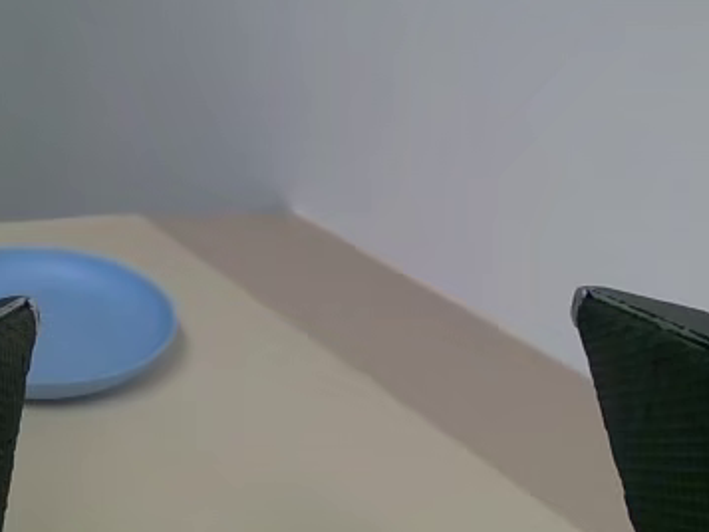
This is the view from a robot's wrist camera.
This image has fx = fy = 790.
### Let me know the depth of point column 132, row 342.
Close to 51.6 cm.

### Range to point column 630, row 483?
Estimated at 9.3 cm.

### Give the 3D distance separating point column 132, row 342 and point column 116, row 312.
It's about 4.2 cm.

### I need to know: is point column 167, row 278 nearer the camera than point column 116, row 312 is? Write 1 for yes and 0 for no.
0

